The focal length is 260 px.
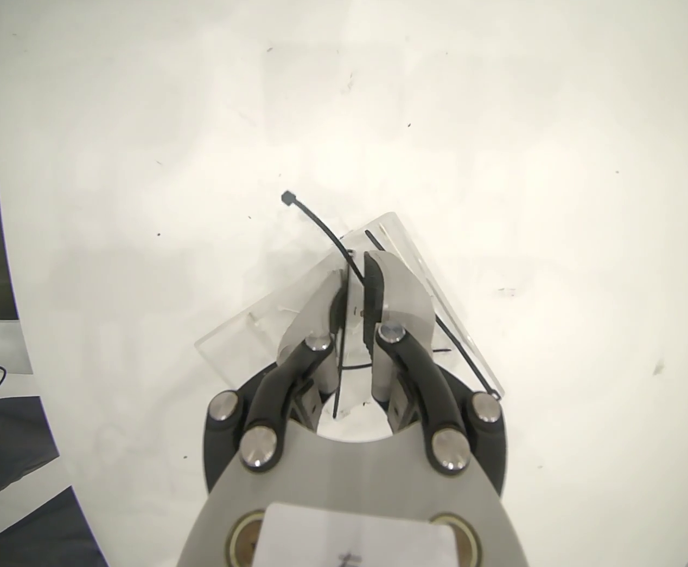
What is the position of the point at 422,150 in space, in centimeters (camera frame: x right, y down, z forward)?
(4.1, -6.6, 12.3)

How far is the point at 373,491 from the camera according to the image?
5.4 centimetres

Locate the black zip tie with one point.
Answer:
(309, 210)

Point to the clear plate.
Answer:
(252, 343)

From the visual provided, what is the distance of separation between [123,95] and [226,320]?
0.408ft

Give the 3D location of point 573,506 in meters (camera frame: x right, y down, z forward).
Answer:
(0.179, 0.175, 0.182)

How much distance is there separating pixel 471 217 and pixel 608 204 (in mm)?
80

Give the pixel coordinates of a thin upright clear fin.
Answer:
(356, 301)

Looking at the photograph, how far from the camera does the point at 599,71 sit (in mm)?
113

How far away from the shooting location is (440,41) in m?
0.111

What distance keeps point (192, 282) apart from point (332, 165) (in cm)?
9.5

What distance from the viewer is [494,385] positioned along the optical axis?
154 millimetres

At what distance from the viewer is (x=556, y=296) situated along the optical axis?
0.465ft

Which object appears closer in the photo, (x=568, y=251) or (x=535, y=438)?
(x=568, y=251)

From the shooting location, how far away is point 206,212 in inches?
5.07

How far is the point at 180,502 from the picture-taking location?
0.174 meters

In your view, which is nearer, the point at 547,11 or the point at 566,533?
the point at 547,11

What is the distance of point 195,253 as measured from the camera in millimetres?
134

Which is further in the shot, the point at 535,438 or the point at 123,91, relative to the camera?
the point at 535,438

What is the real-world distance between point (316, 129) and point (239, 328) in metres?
0.111
